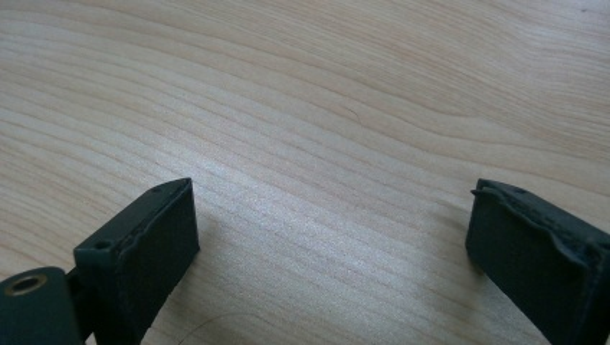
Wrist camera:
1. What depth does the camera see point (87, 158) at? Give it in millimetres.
112
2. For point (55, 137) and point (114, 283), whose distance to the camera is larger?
point (55, 137)
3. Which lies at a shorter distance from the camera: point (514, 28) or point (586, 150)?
point (586, 150)
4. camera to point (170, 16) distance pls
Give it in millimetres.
141
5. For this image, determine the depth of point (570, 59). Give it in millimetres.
129
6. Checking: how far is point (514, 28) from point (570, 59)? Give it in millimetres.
26
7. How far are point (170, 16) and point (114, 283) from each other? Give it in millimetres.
128
